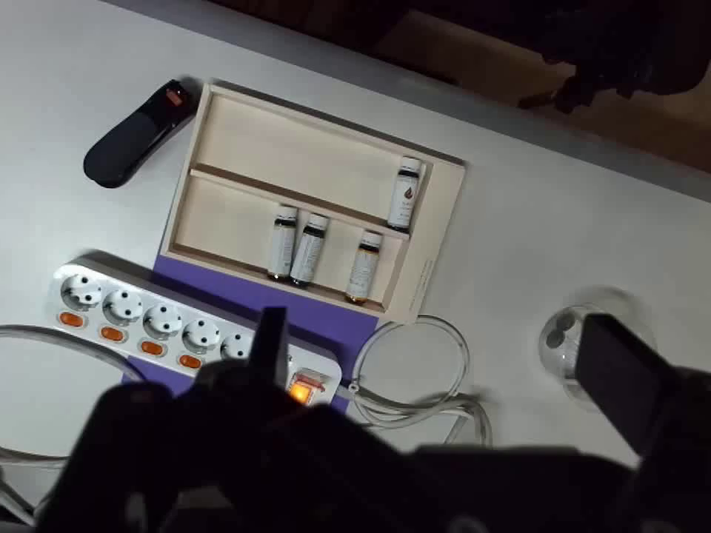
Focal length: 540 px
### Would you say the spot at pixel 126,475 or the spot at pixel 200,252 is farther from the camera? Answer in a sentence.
The spot at pixel 200,252, it's more distant.

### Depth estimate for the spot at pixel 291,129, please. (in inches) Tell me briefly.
Around 22.4 inches.

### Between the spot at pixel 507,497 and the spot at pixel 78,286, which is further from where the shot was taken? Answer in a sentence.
The spot at pixel 78,286 is more distant.

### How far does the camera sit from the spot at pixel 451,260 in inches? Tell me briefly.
25.1 inches or so.

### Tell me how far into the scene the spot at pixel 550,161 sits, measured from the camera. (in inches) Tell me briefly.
25.0 inches, roughly.

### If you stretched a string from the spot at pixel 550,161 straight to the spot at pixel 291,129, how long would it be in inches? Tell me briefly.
Roughly 11.8 inches in a straight line.

